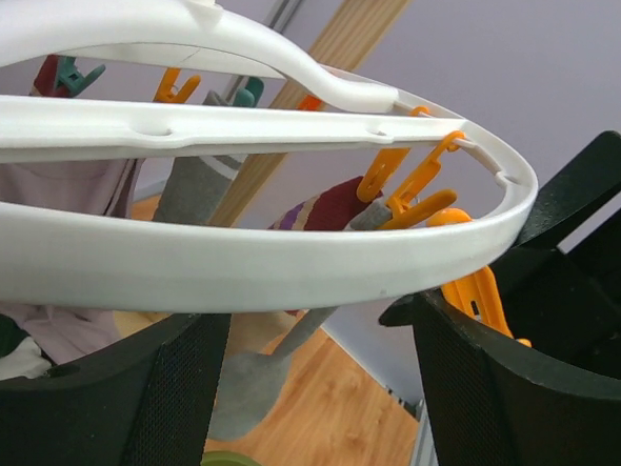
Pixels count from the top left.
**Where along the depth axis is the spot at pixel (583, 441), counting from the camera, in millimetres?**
52 mm

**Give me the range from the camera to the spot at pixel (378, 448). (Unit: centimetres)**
72.2 cm

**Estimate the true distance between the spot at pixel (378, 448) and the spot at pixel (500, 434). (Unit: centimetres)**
74.4 cm

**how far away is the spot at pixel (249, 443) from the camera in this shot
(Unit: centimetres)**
58.8 cm

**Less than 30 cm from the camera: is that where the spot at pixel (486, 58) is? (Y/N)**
N

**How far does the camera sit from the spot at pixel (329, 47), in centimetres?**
40.5 cm

